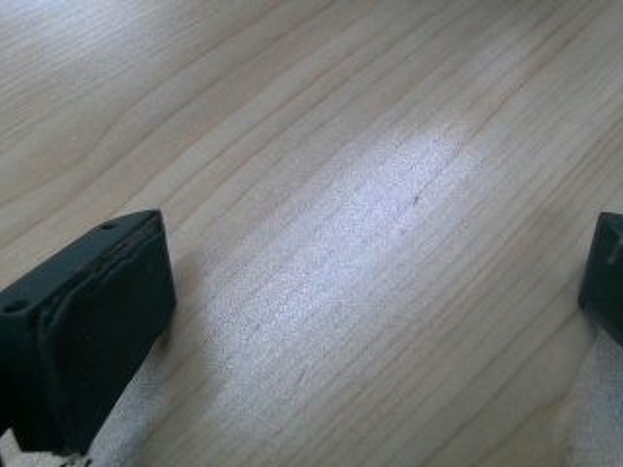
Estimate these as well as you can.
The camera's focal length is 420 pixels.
Can you estimate how far point 610,47 is from point 437,162 in cm? Roughly is fine. Return JSON.
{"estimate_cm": 7}
i need the depth for point 610,47
Report lengths in cm. Roughly is fine. Return JSON.
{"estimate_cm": 12}
From the camera, how far is point 608,218 in cm? Roughly is fine. Return JSON.
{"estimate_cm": 7}
I'd like the distance from the camera to point 349,107. Report lengths in cm. Roughly is fine. Return JSON.
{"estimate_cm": 12}
Camera distance of point 45,129 in cm? Roughly is fine. Return JSON.
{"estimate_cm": 12}
Please report the distance between the lens and point 437,162. Report lengths in cm. Roughly is fine. Return JSON.
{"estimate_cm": 11}
Q: distance between point 45,129 and point 608,218 in cm? Roughly is fine. Return JSON.
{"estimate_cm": 14}
